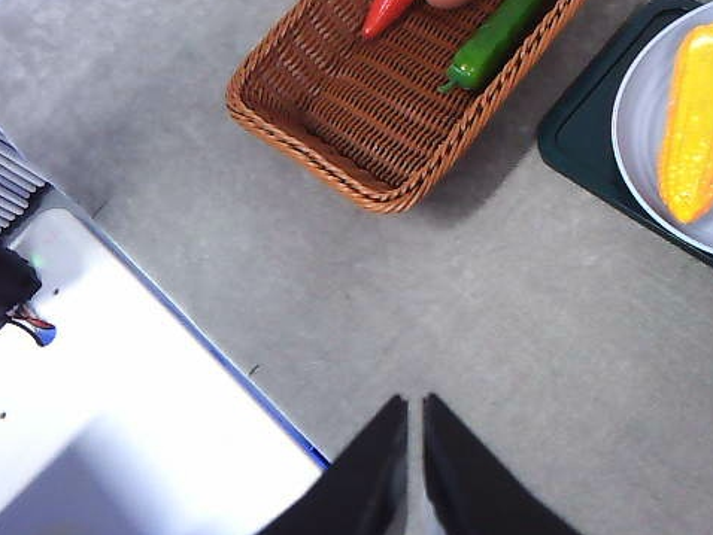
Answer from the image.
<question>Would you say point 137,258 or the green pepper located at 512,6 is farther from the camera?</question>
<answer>Point 137,258.</answer>
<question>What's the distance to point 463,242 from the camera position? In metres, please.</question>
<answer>0.474 metres.</answer>
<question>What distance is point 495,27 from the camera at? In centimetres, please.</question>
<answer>47.8 centimetres.</answer>
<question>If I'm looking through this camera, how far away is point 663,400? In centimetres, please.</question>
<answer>39.2 centimetres.</answer>
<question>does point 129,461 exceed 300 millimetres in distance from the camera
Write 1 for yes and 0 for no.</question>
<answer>1</answer>
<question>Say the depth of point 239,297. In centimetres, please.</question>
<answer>51.9 centimetres.</answer>
